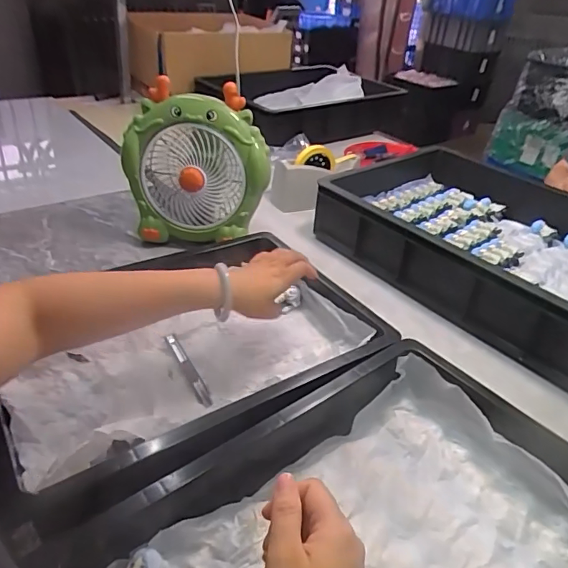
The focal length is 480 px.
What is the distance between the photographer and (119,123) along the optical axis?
155.9 centimetres

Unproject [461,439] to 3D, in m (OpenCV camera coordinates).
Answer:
(0.200, 0.175, 0.544)

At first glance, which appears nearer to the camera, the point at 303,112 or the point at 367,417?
the point at 367,417

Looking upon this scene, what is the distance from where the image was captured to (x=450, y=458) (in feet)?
1.720

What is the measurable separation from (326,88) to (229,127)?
100.8cm

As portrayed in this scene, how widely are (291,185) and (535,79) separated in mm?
1609

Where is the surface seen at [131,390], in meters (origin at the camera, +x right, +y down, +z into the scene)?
(-0.175, 0.122, 0.555)

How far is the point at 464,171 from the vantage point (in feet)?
3.537

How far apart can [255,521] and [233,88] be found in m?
0.607

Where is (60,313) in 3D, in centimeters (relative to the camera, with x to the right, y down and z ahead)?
(-20.3, 2.6, 44.0)

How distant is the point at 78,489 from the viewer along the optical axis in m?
0.403

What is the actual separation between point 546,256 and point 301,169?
1.655ft

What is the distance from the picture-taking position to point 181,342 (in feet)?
2.066

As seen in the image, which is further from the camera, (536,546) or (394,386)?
(394,386)

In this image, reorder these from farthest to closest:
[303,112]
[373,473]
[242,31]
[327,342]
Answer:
1. [242,31]
2. [303,112]
3. [327,342]
4. [373,473]

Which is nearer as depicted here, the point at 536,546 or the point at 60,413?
the point at 536,546

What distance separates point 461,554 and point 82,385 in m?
0.429

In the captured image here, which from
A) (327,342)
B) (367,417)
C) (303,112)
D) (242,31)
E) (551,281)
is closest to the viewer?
(367,417)

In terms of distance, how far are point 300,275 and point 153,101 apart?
407 millimetres

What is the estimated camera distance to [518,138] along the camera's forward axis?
87.43 inches

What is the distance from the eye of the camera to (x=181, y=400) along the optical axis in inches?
21.74

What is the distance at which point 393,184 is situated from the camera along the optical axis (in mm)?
1052

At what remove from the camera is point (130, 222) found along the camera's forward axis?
0.930 m
